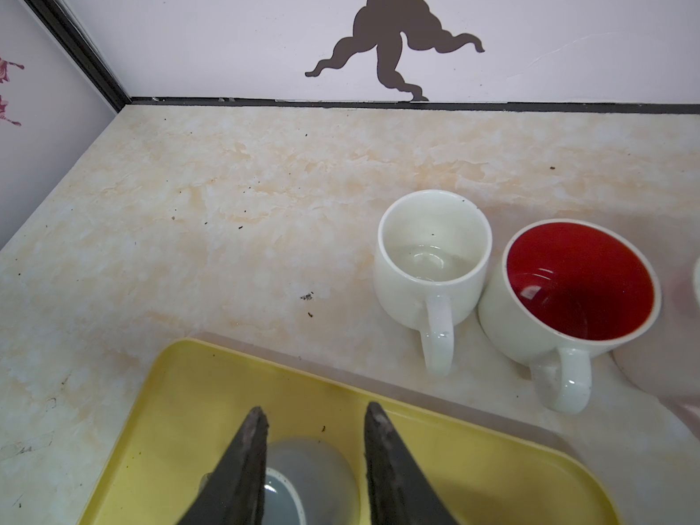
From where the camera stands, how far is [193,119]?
49.8 cm

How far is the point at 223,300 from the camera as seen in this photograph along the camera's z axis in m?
0.326

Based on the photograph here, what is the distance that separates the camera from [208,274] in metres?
0.345

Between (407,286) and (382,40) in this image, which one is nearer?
(407,286)

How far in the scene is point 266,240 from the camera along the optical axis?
1.168 ft

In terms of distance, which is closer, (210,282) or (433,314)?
(433,314)

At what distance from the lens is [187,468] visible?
0.252m

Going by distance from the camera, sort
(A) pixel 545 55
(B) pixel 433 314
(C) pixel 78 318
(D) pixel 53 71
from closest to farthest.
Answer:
1. (B) pixel 433 314
2. (C) pixel 78 318
3. (A) pixel 545 55
4. (D) pixel 53 71

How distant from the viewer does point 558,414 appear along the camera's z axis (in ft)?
0.818

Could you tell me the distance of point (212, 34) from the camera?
0.451m

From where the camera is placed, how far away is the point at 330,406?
0.862ft

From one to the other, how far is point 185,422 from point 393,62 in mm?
490

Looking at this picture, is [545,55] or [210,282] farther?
[545,55]

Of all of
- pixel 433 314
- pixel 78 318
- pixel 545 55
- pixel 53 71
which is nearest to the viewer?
pixel 433 314

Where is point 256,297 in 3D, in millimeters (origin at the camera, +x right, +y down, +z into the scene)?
(-106, 36, 322)

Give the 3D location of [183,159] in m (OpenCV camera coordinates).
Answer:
(-0.274, -0.156, 0.451)

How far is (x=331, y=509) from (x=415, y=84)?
0.474 meters

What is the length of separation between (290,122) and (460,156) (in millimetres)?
253

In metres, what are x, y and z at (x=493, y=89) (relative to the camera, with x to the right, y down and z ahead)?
(0.192, -0.221, 0.426)

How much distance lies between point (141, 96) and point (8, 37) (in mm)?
203

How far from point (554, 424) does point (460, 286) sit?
126 millimetres

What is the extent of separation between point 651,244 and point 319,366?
1.042 ft

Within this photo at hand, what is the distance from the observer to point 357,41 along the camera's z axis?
0.419 metres
